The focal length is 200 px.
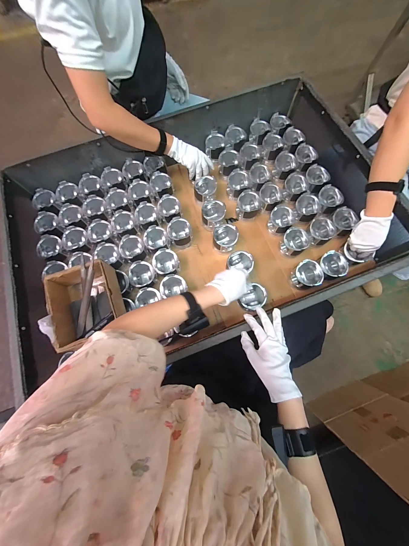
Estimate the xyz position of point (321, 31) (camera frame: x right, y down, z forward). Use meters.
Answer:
(1.011, -2.095, 1.717)

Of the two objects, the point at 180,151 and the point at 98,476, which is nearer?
the point at 98,476

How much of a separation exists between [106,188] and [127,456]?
0.804m

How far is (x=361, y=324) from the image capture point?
106.7cm

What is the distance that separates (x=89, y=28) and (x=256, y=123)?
1.908 feet

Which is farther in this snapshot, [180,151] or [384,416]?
[384,416]

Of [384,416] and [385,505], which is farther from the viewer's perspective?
[384,416]

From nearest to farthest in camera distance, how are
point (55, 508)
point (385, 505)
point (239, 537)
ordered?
point (55, 508)
point (239, 537)
point (385, 505)

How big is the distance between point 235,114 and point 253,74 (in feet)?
4.681

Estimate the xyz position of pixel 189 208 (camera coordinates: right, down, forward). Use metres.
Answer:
(-0.060, -0.254, 0.778)

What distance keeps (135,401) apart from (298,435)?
0.296 m

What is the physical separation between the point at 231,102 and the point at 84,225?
67.7cm

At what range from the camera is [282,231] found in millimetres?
677

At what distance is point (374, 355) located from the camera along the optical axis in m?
1.023

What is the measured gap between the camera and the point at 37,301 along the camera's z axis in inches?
21.97

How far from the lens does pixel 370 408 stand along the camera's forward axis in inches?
31.21

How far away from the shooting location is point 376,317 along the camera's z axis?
1082 mm

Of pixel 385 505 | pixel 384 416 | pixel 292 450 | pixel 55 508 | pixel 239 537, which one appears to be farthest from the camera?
pixel 384 416

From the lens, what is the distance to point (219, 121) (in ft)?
2.398

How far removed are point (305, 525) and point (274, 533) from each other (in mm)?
40

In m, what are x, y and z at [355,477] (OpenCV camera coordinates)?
(0.490, 0.662, 0.641)

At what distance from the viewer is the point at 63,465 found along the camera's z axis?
131 mm

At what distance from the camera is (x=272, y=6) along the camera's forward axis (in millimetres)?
1521
